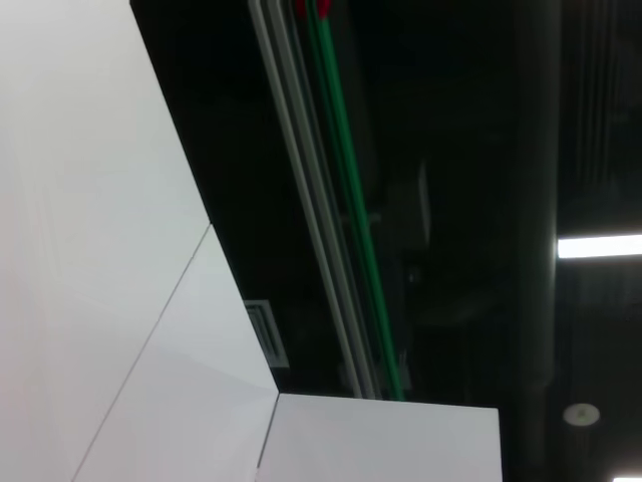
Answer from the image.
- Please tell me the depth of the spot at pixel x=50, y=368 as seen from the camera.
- The camera depth at the spot at pixel x=50, y=368 is 54cm.
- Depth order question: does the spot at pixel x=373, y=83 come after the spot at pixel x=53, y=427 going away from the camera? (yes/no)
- yes
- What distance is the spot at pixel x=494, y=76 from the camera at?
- The distance between the lens and the spot at pixel x=494, y=76 is 246cm.
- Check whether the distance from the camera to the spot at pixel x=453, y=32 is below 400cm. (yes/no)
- yes
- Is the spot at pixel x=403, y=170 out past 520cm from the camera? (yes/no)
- no
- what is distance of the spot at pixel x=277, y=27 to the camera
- The camera sees the spot at pixel x=277, y=27 at a depth of 223cm.
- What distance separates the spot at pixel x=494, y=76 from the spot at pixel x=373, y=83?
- The distance from the spot at pixel x=494, y=76 to the spot at pixel x=373, y=83 is 48cm.
